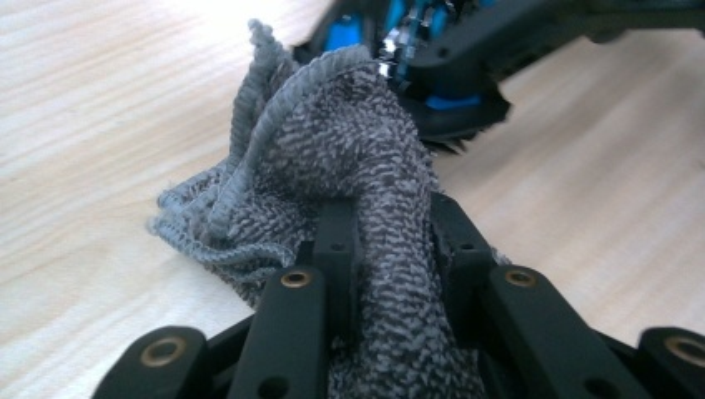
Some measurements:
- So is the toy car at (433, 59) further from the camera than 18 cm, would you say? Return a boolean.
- false
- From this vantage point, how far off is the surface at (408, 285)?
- 6.6 cm
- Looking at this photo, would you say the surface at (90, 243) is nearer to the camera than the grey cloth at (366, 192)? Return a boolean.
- false
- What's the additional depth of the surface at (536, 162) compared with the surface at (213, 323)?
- 3.1 cm
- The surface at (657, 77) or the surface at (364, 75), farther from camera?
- the surface at (657, 77)
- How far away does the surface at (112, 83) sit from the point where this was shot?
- 13.7 cm
